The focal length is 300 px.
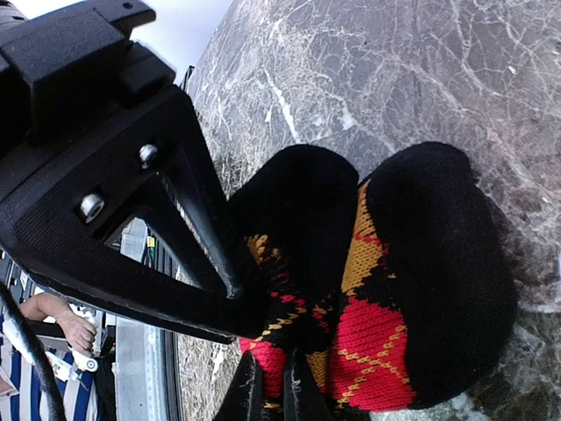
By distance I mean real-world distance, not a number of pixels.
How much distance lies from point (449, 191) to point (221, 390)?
0.530 feet

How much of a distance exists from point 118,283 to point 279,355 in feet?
0.16

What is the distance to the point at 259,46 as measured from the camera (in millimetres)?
219

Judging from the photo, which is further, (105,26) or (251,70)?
(251,70)

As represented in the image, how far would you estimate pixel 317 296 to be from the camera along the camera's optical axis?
0.09 m

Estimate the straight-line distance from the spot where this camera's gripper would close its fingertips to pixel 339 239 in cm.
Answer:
4.8

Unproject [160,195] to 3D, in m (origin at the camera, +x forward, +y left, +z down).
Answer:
(0.098, 0.038, -0.005)

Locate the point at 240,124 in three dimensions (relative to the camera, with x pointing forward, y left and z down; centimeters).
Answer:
(21.0, 2.3, -6.2)

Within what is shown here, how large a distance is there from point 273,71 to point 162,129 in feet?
0.44

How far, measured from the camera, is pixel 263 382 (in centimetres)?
7.8

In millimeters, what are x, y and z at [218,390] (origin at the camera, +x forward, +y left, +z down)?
(159, 33, 109)

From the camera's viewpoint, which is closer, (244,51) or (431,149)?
(431,149)

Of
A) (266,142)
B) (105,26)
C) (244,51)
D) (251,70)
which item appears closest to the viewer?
(105,26)

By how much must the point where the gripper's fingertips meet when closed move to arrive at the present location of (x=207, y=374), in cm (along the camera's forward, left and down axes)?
(8.2, 4.3, 5.6)

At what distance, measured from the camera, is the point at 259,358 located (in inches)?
3.20

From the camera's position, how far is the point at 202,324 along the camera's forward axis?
0.08 meters

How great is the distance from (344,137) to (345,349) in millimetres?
79

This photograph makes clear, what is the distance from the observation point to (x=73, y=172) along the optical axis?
0.06 meters

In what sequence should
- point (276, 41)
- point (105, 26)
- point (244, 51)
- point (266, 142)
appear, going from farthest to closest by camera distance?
point (244, 51) > point (276, 41) > point (266, 142) > point (105, 26)

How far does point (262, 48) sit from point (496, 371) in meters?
0.24

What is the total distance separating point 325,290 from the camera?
0.09m

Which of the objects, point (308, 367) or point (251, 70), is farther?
point (251, 70)

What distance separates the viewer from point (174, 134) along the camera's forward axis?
7.7 centimetres

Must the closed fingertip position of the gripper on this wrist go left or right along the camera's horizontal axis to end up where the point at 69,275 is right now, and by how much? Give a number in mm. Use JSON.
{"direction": "left", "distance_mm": 45}

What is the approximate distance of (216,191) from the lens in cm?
8.3

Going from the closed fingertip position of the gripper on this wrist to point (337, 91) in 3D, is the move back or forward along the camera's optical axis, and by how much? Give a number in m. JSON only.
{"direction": "forward", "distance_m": 0.031}

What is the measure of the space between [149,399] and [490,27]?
0.40 metres
